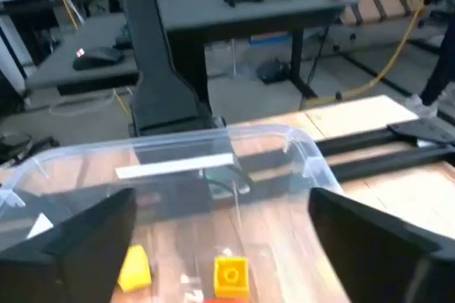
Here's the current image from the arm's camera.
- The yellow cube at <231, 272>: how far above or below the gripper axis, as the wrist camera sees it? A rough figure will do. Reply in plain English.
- Jog 15 centimeters down.
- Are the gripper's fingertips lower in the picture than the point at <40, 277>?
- No.
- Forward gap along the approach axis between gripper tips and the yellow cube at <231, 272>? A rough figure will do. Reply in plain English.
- Close to 12 centimeters.
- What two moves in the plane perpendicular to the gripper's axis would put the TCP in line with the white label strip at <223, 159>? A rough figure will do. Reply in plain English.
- You'd move 1 centimeter right and 4 centimeters down.
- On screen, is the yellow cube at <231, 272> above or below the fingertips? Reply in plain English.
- The yellow cube at <231, 272> appears below the fingertips in the shot.
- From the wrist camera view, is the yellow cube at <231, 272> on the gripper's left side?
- No.
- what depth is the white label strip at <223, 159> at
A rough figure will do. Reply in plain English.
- About 25 centimeters.
